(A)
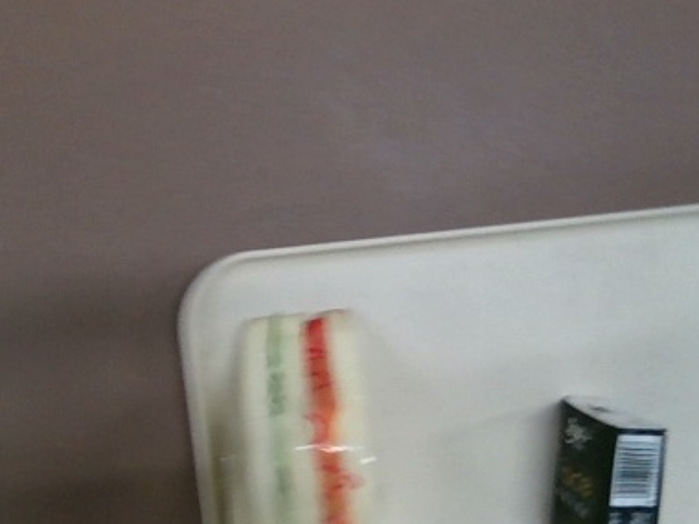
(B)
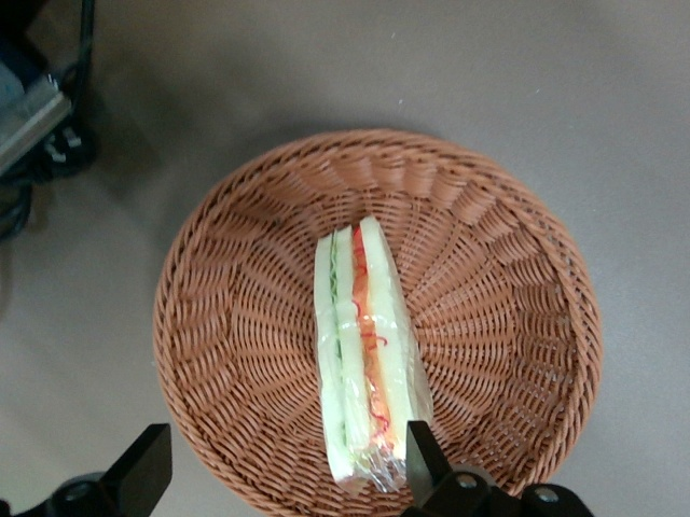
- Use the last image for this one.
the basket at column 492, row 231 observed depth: 27.6 centimeters.
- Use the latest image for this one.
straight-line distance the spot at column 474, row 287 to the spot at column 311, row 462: 19.3 centimeters.
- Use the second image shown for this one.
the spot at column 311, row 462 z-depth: 33.8 centimeters.
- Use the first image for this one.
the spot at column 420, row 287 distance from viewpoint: 34.1 centimeters.
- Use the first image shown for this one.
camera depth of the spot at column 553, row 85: 34.8 centimeters.
